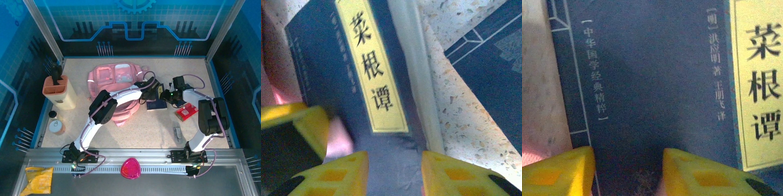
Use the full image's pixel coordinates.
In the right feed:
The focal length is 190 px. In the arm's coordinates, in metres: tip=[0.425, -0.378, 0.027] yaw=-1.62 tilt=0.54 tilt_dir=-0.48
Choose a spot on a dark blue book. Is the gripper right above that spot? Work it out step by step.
Dark blue book: pixel (654, 68)
Spot straight below the gripper: (626, 157)
Gap right in the picture ≈ 0.012 m
Gap up in the picture ≈ 0.044 m
Picture right, in the arm's axes = (cos(yaw), sin(yaw)) = (cos(-1.62), sin(-1.62)) = (-0.049, -0.999)
Picture up, in the arm's axes = (-sin(yaw), cos(yaw)) = (0.999, -0.049)
Move = gap right · picture right + gap up · picture up = 0.012 · (-0.049, -0.999) + 0.044 · (0.999, -0.049) = (0.043, -0.014) m
Target = tip + move = (0.425, -0.378) + (0.043, -0.014) = (0.468, -0.392) m
Distance to move = √(0.043² + (-0.014)²) = 0.045 m
Lined up (within 0.02 m)? 0.045 ≥ 0.02, so no
